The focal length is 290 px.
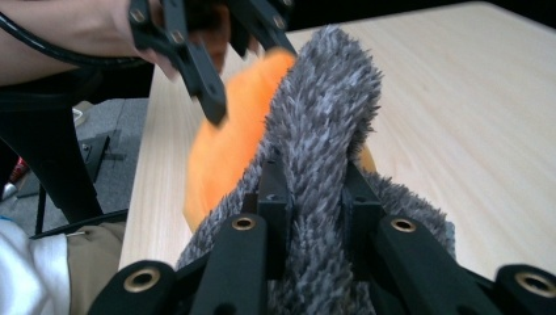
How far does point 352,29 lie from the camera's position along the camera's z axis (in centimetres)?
48.5

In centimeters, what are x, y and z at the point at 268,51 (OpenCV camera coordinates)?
(-0.6, -6.3, 17.1)

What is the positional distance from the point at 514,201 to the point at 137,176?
33.5 centimetres

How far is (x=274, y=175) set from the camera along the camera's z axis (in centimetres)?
8.5

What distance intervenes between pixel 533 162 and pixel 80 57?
42.5 centimetres

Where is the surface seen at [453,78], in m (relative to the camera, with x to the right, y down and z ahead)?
(0.223, -0.101, 0.361)

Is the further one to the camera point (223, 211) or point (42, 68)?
point (42, 68)

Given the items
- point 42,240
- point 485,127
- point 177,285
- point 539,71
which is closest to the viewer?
point 177,285

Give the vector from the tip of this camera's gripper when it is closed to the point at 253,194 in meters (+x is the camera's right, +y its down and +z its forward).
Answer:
(-0.016, 0.005, -0.025)

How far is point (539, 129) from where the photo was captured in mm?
285

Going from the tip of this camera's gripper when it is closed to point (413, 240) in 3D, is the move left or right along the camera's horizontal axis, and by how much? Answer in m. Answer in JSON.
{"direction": "right", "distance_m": 0.021}

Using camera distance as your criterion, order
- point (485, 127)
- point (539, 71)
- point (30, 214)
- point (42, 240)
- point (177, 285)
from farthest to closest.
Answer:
point (30, 214), point (539, 71), point (42, 240), point (485, 127), point (177, 285)

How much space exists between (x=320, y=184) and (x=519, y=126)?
32.0cm

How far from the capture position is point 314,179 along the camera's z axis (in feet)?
0.26

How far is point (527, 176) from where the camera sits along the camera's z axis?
0.804 feet

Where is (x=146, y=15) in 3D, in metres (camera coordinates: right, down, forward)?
(-0.068, -0.074, 0.146)

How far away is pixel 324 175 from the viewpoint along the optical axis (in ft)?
0.26

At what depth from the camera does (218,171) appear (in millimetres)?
128

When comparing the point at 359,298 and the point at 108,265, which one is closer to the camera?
the point at 359,298

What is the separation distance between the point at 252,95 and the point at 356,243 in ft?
0.29

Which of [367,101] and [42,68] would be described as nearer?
[367,101]

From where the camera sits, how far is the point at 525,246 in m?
0.20

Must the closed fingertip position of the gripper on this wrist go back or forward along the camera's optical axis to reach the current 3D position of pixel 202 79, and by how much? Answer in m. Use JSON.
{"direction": "forward", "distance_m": 0.023}

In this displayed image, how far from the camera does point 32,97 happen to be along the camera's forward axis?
1.007 feet

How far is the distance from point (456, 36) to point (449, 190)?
0.33 meters

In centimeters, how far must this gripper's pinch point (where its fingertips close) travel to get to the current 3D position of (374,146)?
19.5

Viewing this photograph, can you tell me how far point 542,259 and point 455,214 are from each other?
56 mm
